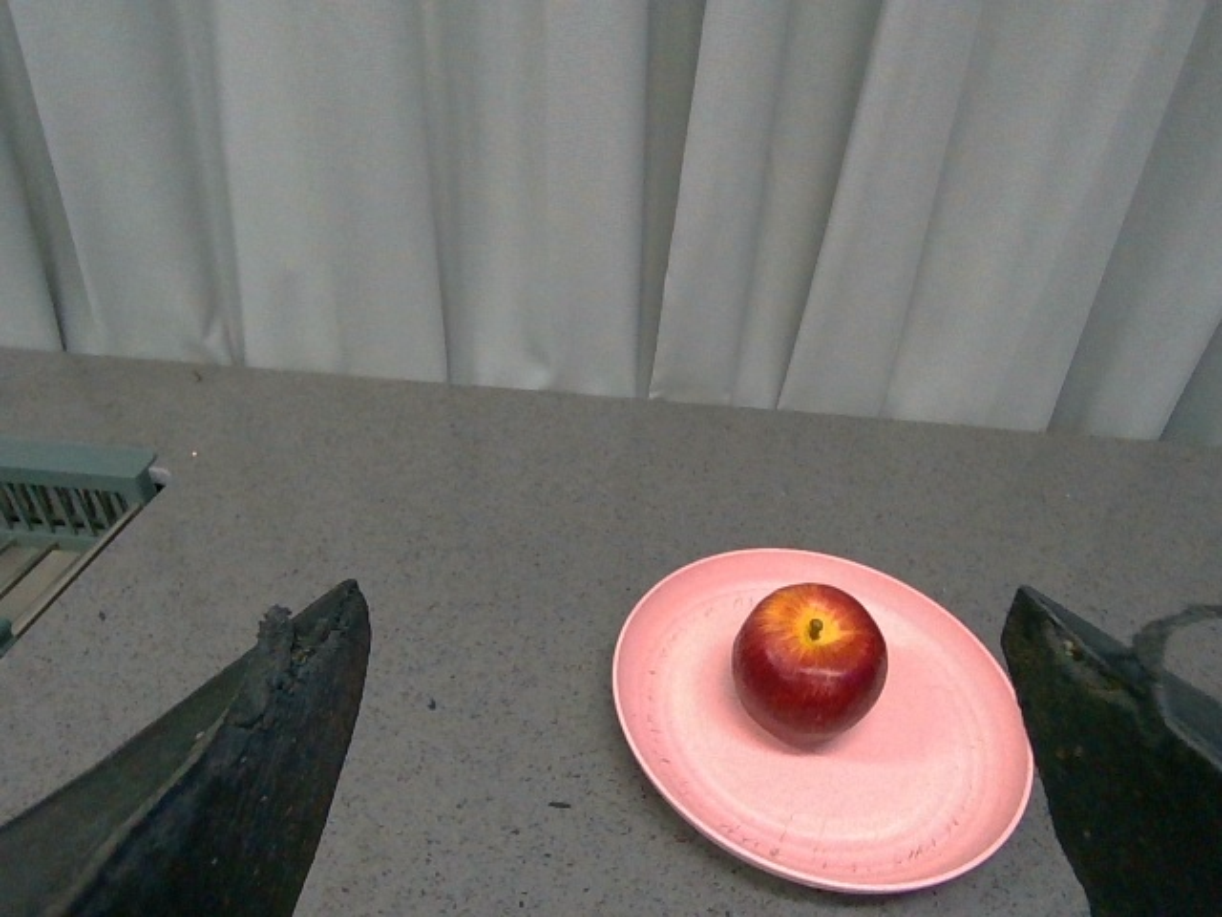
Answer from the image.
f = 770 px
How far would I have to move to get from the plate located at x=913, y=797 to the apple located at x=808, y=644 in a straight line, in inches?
3.8 in
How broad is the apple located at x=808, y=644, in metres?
0.082 m
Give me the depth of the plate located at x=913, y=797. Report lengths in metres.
0.387 m
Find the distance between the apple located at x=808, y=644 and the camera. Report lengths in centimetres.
38.5 cm
